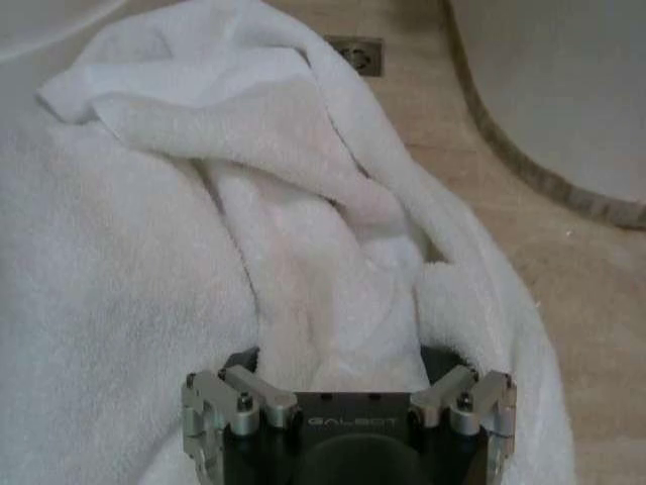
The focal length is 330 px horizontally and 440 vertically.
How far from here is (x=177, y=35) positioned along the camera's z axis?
333 millimetres

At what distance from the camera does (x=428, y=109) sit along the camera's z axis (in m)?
0.438

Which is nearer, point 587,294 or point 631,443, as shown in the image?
point 631,443

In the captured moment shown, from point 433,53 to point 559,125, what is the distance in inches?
9.71

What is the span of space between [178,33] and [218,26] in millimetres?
41

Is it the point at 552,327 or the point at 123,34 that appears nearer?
the point at 552,327

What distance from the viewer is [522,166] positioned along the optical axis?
362 millimetres

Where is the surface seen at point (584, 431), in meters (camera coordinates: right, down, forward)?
(0.185, 0.101, 0.231)

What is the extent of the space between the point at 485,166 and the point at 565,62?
10.6 centimetres

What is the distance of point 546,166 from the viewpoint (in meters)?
0.342

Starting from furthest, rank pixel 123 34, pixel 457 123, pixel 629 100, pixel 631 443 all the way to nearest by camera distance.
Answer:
pixel 457 123, pixel 123 34, pixel 629 100, pixel 631 443

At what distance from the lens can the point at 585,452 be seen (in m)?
0.224

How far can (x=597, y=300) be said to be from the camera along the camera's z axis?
0.939ft

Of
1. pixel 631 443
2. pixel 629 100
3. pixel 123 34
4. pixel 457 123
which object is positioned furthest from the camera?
pixel 457 123

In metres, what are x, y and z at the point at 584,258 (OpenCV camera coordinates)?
(0.249, 0.011, 0.311)

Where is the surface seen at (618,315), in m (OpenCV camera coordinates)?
(0.252, 0.047, 0.279)

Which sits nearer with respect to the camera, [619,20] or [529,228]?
[619,20]

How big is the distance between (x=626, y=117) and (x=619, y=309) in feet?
0.413

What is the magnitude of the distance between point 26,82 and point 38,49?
2.9 centimetres

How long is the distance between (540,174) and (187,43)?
383 millimetres

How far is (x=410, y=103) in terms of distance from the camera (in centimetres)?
44.6

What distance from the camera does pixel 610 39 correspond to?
10.48 inches

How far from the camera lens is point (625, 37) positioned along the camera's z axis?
0.853 ft
